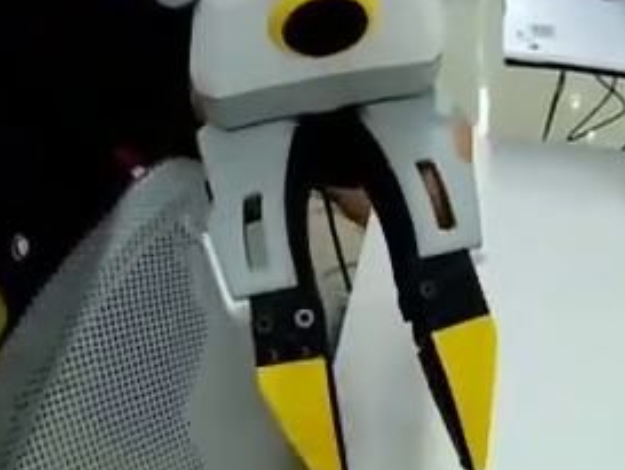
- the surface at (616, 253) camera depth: 14.6 inches.
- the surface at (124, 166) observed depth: 9.9 inches.
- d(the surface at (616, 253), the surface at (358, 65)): 13.8 inches.
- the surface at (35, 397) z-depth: 7.5 inches.
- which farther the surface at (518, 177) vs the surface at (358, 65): The surface at (518, 177).
